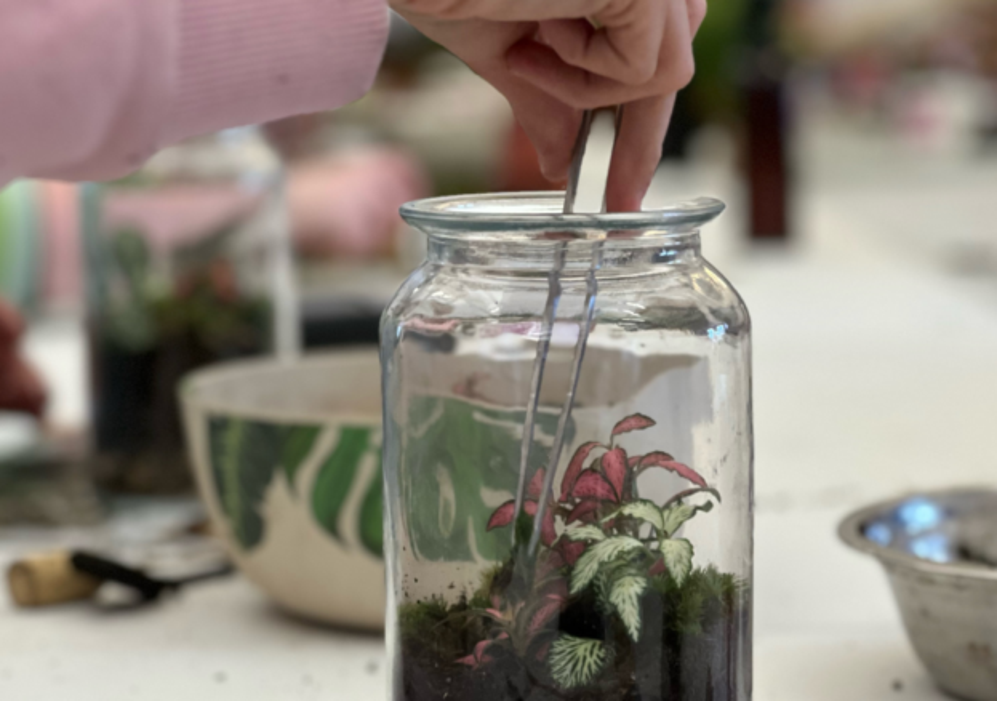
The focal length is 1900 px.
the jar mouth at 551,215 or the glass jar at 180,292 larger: The glass jar
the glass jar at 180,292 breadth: 0.121 m
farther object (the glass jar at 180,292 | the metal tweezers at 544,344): The glass jar
